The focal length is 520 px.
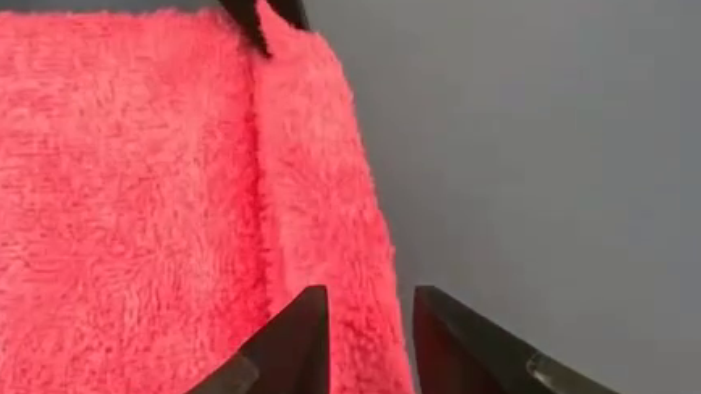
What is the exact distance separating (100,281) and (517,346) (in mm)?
125

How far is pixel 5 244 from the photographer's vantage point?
153mm

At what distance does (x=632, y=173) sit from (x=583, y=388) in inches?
7.92

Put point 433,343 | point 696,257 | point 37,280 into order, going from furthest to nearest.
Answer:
point 696,257, point 37,280, point 433,343

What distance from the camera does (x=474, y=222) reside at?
0.700 feet

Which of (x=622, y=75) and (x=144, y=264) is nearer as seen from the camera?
(x=144, y=264)

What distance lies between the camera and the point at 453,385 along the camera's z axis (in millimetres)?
81

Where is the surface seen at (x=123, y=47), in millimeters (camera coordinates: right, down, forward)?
(-83, -54, 188)

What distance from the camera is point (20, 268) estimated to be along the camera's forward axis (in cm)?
15.1

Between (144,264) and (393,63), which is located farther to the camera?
(393,63)

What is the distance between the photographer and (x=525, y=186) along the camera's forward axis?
8.91 inches

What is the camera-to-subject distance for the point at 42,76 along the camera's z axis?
178 millimetres

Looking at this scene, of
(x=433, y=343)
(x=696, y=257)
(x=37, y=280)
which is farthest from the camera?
(x=696, y=257)

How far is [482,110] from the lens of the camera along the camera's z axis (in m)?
0.242

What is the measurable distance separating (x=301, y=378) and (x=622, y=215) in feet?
0.661

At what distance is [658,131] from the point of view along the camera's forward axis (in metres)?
0.252

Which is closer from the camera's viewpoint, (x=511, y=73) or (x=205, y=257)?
(x=205, y=257)

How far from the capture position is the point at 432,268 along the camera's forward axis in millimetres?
200

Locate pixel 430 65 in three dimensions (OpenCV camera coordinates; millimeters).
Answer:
(37, -61, 250)

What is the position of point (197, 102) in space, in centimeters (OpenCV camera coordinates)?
(-5.3, -3.3, 18.1)

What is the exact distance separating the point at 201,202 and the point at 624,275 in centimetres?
16.7

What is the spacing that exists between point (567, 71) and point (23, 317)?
0.823 feet

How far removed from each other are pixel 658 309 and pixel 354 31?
17.5cm
